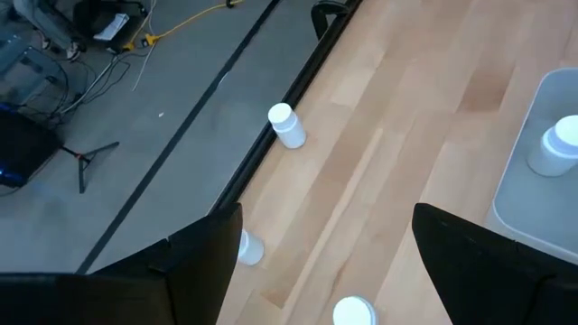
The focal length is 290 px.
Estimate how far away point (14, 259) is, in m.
1.818
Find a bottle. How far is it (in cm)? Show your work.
Location: (284, 118)
Edges: (276, 132), (298, 120)
Size in pixels = sqrt((298 - 276)^2 + (132 - 120)^2) = 25 px
True size: about 3.7 cm
Distance from the camera = focal length * true size / size in pixels = 290 * 3.7 / 25 = 42.9 cm
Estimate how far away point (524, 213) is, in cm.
32.7
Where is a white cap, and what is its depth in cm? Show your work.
Location: (354, 311)
Edges: (333, 310), (374, 310)
Size in pixels = 374 - 333 = 41 px
True size: about 4.0 cm
Distance from the camera = focal length * true size / size in pixels = 290 * 4.0 / 41 = 28.3 cm
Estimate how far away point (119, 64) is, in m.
2.550
